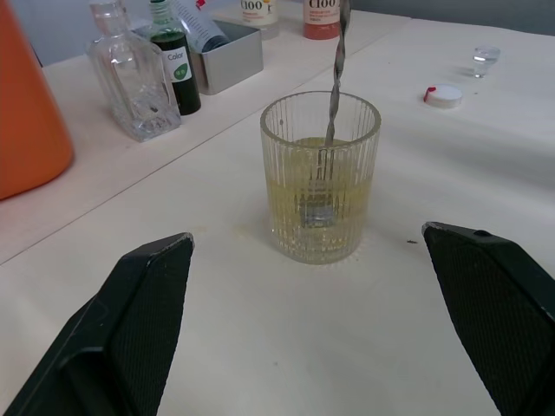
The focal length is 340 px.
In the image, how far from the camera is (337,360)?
0.605 feet

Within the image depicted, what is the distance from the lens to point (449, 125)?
1.157 feet

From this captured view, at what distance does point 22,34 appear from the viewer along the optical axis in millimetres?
279

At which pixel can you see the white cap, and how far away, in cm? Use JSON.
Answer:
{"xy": [444, 96], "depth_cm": 37.5}

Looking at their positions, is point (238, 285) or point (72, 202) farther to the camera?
point (72, 202)

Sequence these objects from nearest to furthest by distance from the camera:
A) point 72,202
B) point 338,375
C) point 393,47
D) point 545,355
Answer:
1. point 545,355
2. point 338,375
3. point 72,202
4. point 393,47

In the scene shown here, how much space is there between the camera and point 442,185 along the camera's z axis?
0.28 metres

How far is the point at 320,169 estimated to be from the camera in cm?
18.7

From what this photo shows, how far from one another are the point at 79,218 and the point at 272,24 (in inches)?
17.98

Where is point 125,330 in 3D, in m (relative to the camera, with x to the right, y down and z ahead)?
(-0.027, 0.022, 0.060)

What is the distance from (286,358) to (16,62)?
301 millimetres

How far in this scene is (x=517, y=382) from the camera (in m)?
0.06

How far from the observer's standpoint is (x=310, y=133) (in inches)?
9.31

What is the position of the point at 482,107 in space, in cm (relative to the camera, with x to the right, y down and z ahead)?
(23.0, -10.9, 37.4)

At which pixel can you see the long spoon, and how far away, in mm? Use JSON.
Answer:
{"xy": [334, 96], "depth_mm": 223}

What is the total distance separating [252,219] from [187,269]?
175mm

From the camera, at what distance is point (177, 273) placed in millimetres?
87

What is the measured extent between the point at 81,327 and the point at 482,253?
8.3 cm
